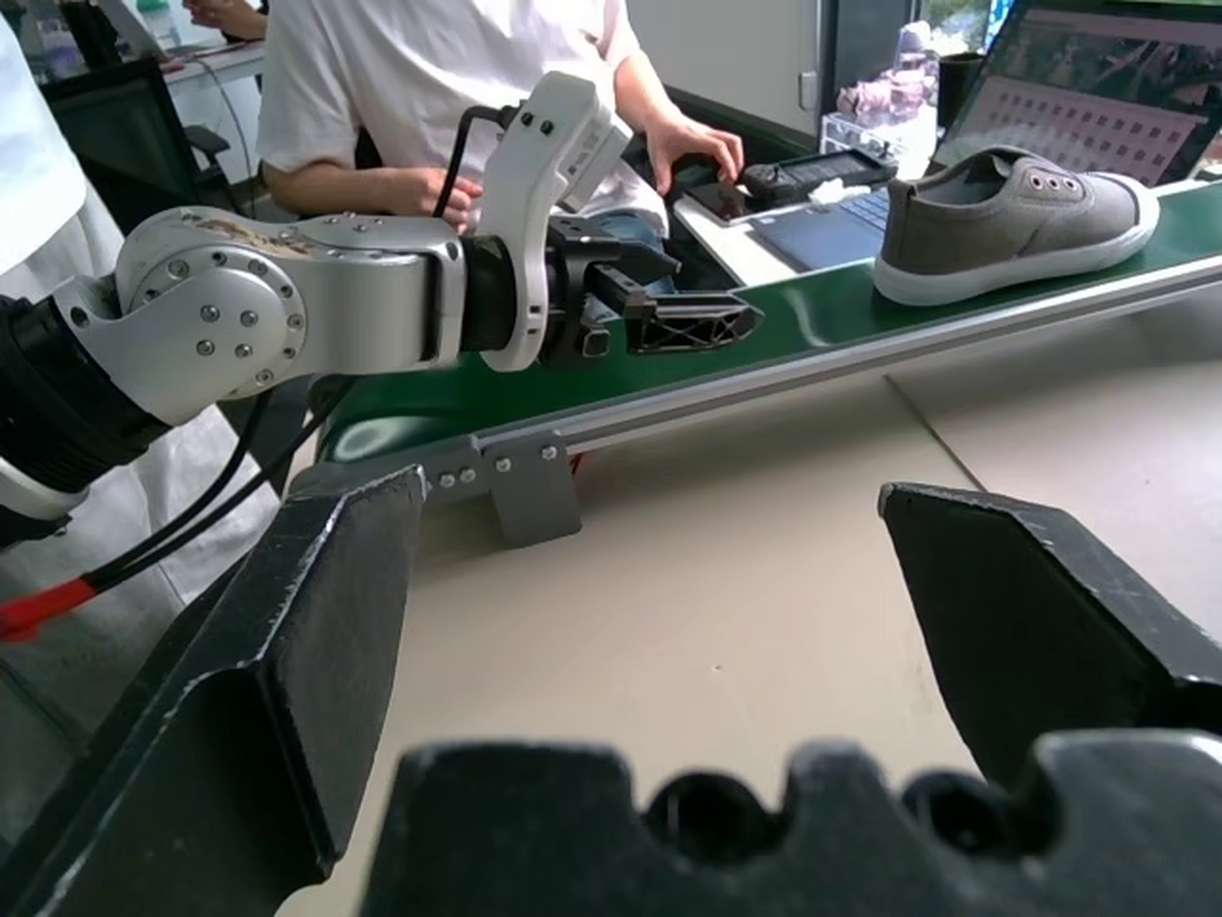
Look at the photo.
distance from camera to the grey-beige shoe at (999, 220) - 36 centimeters.
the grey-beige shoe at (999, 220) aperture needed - 7 centimeters.
